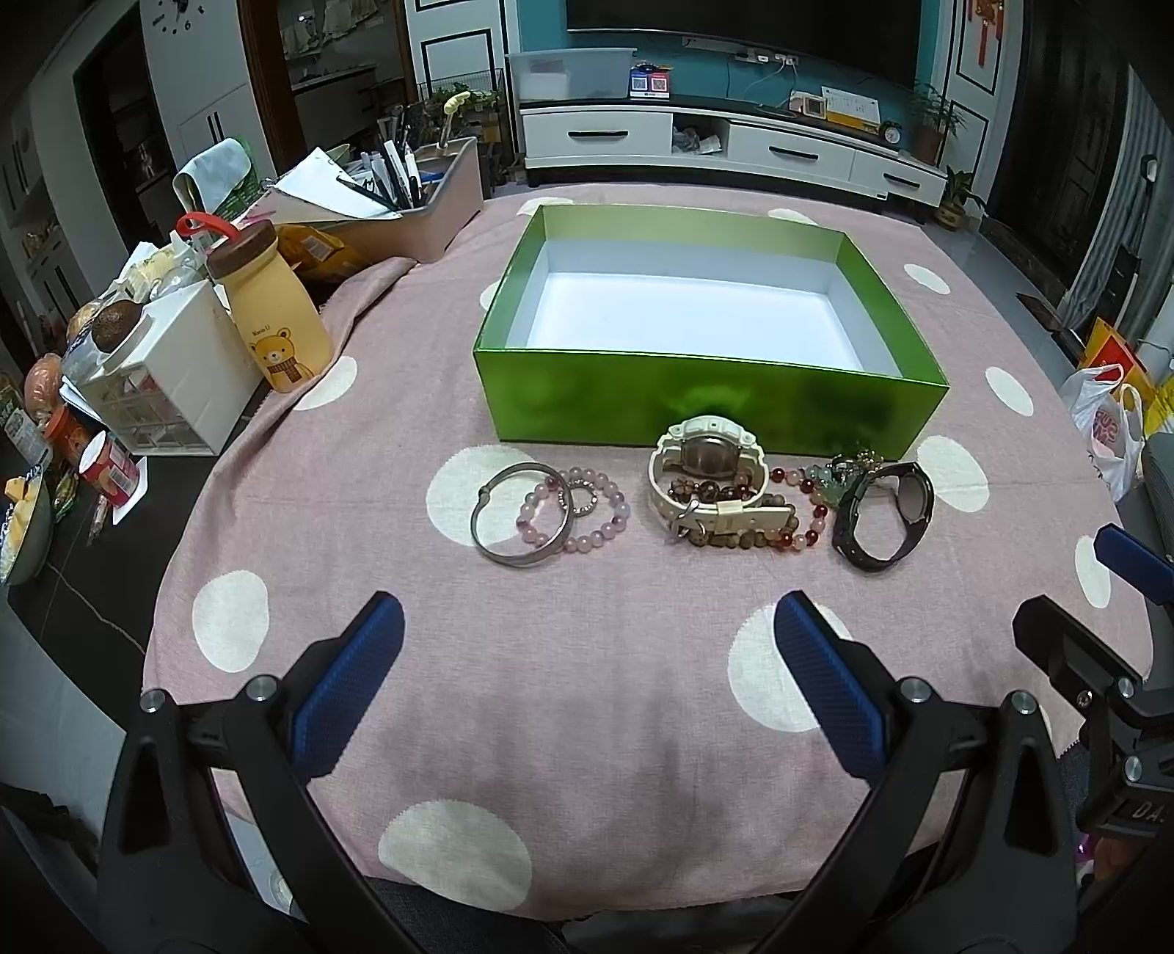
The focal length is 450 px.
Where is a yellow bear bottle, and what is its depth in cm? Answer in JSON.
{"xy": [275, 316], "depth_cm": 27.5}
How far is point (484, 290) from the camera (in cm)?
38.6
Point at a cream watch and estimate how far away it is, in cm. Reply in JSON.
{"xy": [711, 448], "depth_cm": 23.9}
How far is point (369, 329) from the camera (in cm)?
36.3
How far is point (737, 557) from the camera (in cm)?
22.8
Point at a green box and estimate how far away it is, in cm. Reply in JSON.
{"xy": [572, 359], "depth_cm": 22.0}
